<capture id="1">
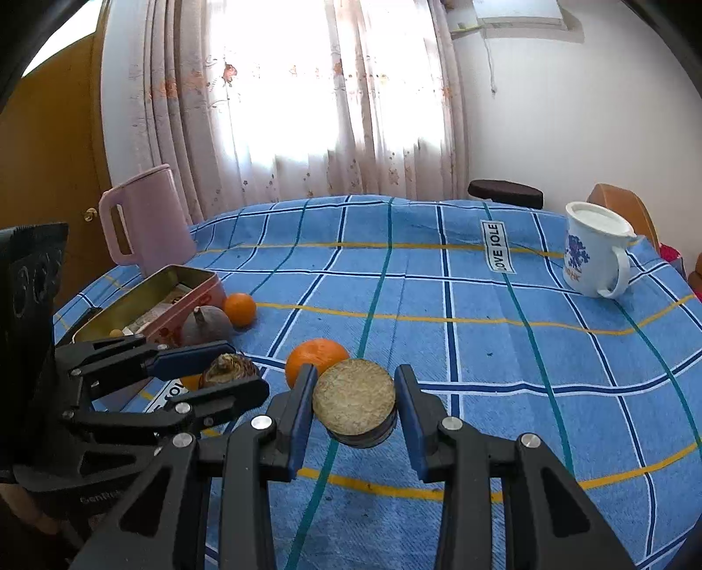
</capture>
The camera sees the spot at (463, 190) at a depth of 213 centimetres.
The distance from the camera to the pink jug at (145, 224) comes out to 39 centimetres.
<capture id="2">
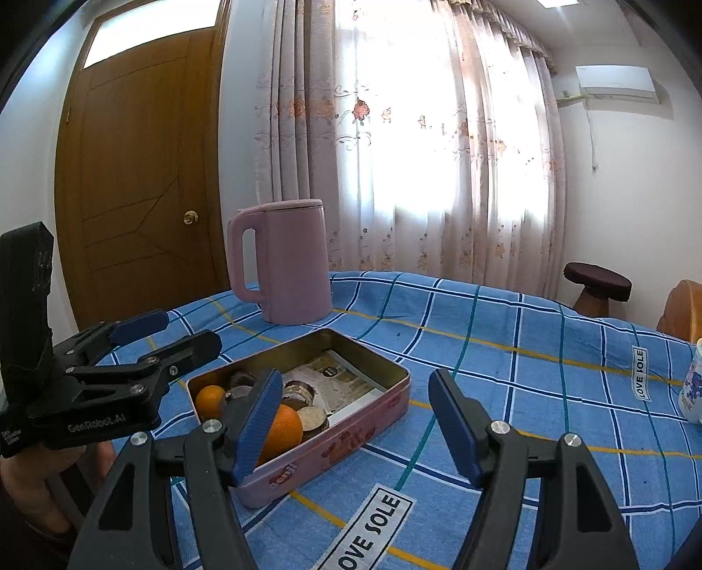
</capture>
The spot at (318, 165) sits 98 centimetres from the camera.
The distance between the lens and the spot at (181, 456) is 6 centimetres.
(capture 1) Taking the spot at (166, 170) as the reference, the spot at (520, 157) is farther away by 134 centimetres.
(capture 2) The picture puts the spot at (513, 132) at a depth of 133 centimetres.
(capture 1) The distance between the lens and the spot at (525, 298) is 25 centimetres.
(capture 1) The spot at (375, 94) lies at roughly 125 centimetres from the camera.
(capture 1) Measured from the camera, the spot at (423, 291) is 29 centimetres away.
